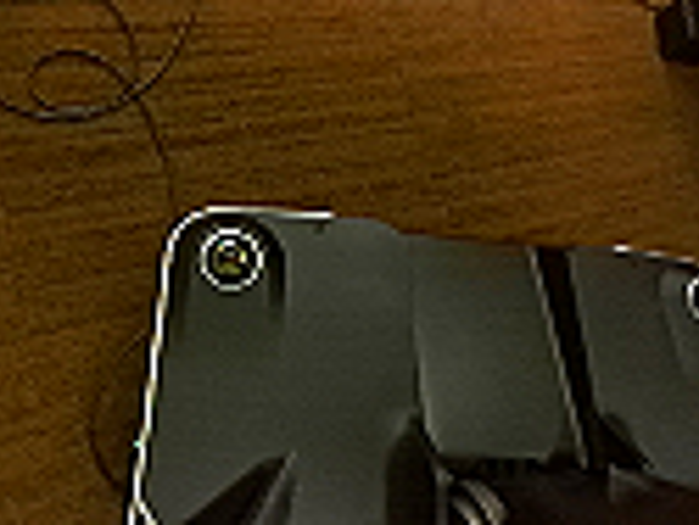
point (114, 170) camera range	76.0 centimeters.
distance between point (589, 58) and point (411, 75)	40.0 centimeters.
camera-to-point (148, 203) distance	69.6 centimeters.
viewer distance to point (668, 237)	87.8 centimeters.
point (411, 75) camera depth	90.9 centimeters.
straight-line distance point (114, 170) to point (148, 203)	11.3 centimeters.
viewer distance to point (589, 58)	101.3 centimeters.
